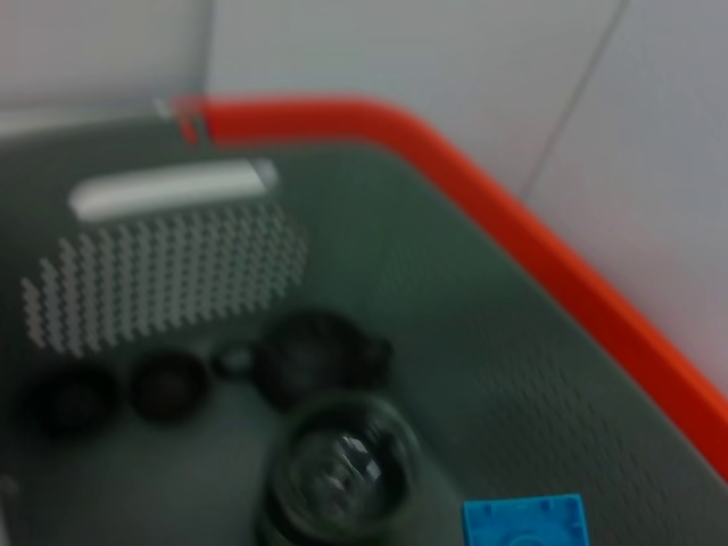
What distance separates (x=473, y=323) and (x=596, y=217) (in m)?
0.085

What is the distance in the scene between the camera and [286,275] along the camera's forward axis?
1.470ft

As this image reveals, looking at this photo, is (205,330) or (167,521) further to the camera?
(205,330)

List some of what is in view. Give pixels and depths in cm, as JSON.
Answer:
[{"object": "teacup", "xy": [340, 466], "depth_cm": 34.5}]

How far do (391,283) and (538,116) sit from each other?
5.06 inches

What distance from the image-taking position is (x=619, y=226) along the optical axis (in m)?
0.353

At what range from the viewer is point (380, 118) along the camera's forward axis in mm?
390

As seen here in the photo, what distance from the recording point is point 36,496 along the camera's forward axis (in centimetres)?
37.2

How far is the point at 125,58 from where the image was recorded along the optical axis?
62.5 cm

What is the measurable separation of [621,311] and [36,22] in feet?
1.663

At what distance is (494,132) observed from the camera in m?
0.408

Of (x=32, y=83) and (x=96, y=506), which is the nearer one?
(x=96, y=506)

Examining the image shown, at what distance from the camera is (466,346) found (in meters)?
0.388

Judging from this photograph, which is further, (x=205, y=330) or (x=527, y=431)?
(x=205, y=330)

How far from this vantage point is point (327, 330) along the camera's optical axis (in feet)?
1.462

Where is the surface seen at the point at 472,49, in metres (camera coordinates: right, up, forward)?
(0.060, 0.135, 0.409)

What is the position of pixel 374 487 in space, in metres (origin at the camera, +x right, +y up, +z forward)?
(0.002, -0.104, 0.342)
